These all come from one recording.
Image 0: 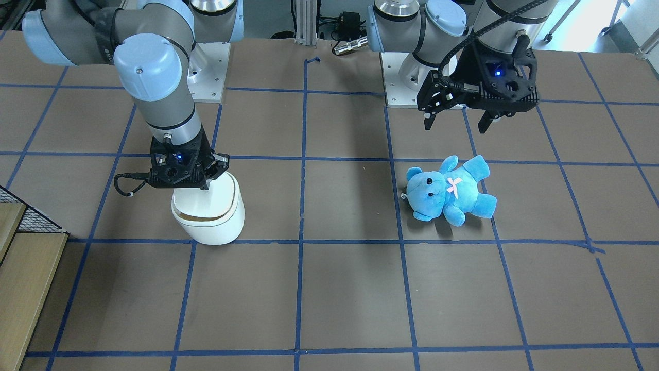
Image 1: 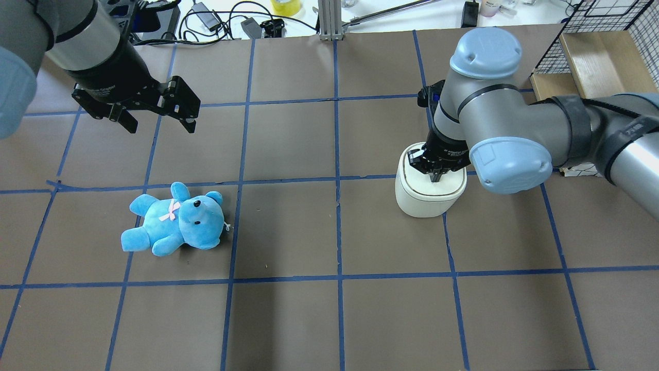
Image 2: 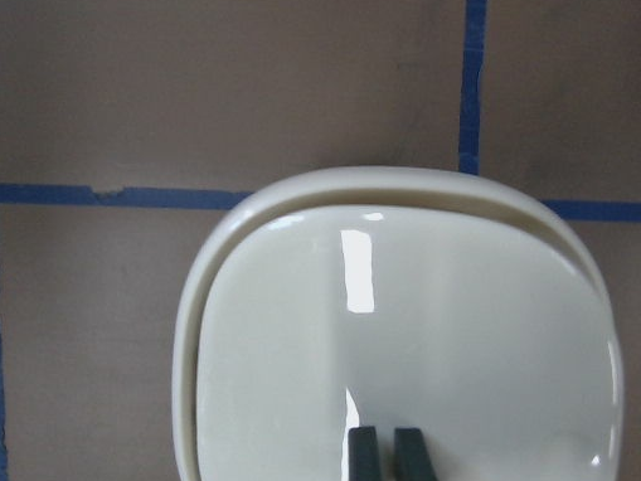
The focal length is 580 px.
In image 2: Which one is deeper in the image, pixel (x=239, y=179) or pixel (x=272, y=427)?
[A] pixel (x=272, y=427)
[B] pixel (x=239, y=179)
B
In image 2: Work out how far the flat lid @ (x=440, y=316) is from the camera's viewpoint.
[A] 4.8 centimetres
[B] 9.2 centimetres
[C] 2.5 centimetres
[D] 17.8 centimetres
D
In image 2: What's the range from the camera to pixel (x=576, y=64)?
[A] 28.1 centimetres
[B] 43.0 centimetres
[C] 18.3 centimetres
A
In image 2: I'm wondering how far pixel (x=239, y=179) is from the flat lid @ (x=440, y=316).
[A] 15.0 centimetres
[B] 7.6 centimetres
A
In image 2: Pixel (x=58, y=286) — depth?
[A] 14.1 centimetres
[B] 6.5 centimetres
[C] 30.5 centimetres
C
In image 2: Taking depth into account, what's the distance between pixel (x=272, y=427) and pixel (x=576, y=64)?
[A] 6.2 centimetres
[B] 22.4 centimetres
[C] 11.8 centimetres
B
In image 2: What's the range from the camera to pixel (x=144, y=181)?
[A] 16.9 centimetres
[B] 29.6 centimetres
B
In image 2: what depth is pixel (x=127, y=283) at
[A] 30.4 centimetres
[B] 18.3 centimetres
A
